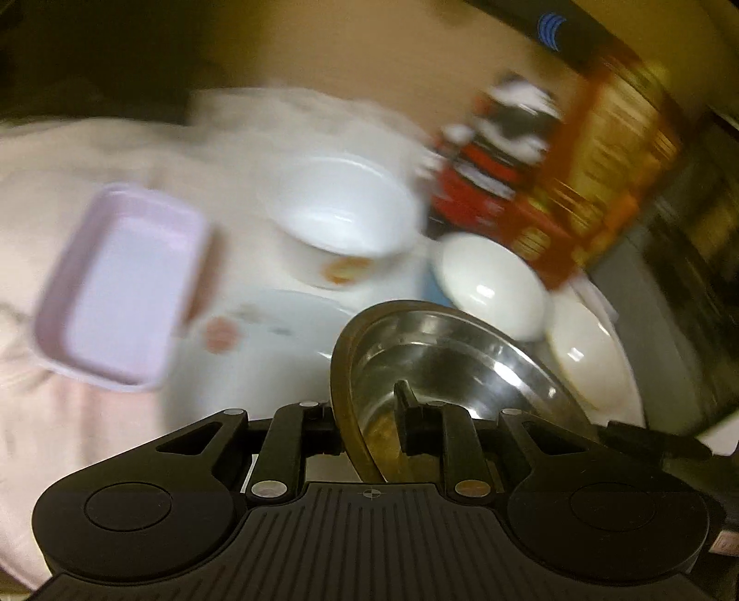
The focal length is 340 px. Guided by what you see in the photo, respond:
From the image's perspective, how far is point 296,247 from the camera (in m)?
0.289

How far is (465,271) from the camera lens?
1.218 ft

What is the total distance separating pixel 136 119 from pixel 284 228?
0.240 metres

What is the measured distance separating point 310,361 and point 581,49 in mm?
504

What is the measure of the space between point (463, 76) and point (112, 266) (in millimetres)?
459

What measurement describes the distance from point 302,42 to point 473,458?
0.471 meters

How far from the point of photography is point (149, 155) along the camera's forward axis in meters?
0.286

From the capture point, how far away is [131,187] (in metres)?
0.245

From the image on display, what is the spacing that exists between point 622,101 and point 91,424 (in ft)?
1.908

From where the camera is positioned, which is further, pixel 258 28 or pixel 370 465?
pixel 258 28

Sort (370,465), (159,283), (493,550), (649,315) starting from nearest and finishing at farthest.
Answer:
(493,550) < (370,465) < (159,283) < (649,315)

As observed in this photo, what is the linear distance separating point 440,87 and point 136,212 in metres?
0.391

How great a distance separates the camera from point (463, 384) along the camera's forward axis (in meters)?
0.195

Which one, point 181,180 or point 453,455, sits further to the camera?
point 181,180

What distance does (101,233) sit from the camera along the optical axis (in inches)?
9.32

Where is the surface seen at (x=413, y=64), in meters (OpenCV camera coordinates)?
(0.051, -0.305, 0.364)

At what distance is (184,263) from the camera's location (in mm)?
276

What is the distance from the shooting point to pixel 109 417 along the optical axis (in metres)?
0.189

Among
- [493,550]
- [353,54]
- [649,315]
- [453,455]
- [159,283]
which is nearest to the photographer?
[493,550]

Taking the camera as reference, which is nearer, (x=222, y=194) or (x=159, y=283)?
(x=159, y=283)

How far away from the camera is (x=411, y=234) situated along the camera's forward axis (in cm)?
30.7

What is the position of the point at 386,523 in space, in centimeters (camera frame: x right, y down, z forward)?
(0.2, 3.9, 5.0)

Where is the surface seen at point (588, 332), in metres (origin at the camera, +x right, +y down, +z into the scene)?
(0.276, 0.041, 0.377)
